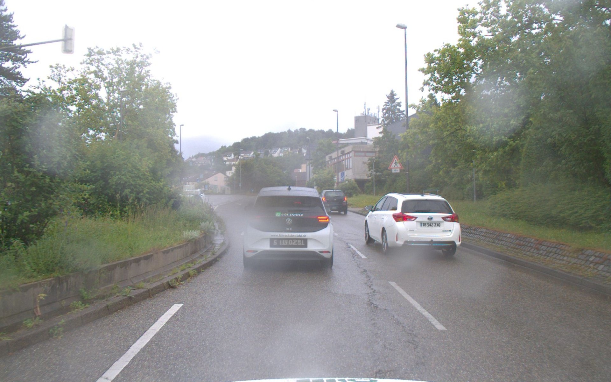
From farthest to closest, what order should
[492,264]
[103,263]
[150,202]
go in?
1. [150,202]
2. [492,264]
3. [103,263]

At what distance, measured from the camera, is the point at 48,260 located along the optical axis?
19.7ft

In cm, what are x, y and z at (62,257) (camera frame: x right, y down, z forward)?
(-295, 78, 611)

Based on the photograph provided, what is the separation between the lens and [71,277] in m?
6.09

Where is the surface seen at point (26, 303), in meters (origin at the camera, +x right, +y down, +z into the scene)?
(-2.99, 1.16, 5.41)

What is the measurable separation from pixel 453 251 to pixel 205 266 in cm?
553

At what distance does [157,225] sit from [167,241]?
201cm

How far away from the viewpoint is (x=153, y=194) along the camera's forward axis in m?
12.7

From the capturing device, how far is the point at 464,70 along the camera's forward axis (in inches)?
848

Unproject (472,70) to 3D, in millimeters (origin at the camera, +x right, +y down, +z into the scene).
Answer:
(6739, -4675, 21424)

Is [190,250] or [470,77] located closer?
[190,250]

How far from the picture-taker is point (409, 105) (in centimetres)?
2489

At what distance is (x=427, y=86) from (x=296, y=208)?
1559 cm

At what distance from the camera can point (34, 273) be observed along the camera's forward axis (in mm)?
5666

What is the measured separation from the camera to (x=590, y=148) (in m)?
12.9

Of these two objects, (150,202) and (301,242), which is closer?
(301,242)

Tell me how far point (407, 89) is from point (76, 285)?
24.7 metres

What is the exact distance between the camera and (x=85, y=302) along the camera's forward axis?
20.5ft

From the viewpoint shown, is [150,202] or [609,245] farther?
[150,202]

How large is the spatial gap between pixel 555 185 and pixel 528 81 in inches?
117

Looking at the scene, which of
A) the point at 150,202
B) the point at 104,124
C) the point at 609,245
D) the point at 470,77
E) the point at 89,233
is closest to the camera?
the point at 89,233

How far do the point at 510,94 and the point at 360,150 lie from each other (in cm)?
5297

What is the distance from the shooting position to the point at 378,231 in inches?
535
